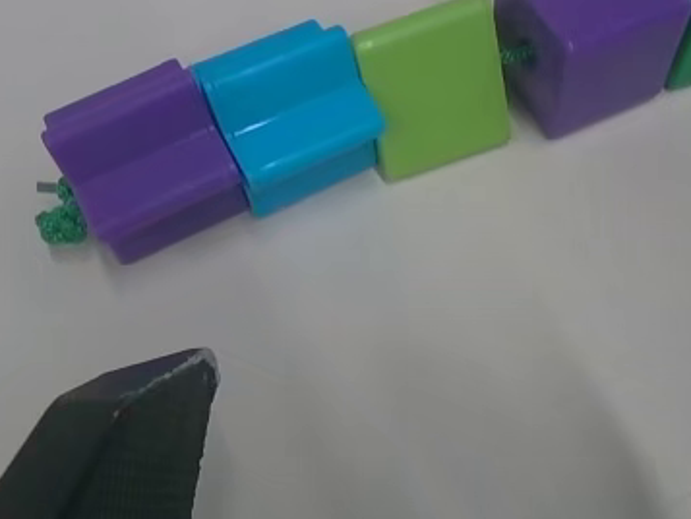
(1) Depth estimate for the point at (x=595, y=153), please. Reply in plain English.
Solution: From where the picture was taken, the point at (x=595, y=153) is about 16.4 cm away.
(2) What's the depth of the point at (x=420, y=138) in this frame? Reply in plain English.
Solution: The distance from the camera to the point at (x=420, y=138) is 16.2 cm.
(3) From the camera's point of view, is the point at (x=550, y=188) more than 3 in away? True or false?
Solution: true
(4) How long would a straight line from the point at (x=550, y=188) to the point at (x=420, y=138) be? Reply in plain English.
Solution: The straight-line distance between the point at (x=550, y=188) and the point at (x=420, y=138) is 2.9 cm.
